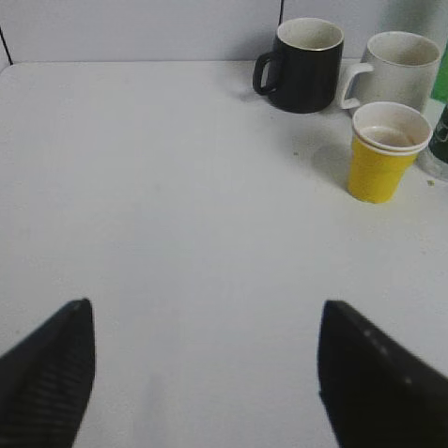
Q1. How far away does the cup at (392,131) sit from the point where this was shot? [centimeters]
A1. 48.0 cm

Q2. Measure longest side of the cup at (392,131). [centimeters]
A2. 9.8 cm

